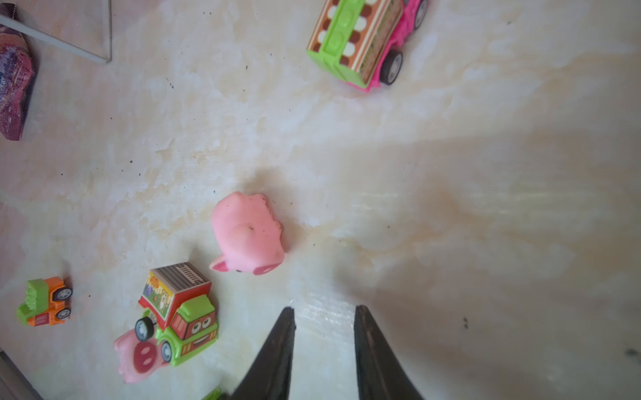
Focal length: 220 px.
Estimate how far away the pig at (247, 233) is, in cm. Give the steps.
Real span ≈ 3.7 cm
Endpoints: (247, 272), (249, 195)
Span in pixels = √((249 − 247)² + (272 − 195)²) = 77 px
Distance from the camera = focal length × real span ÷ span in pixels = 220 × 3.7 ÷ 77 = 10.6 cm
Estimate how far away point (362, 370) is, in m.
0.08
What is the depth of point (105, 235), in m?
0.23
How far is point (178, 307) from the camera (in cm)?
13.7
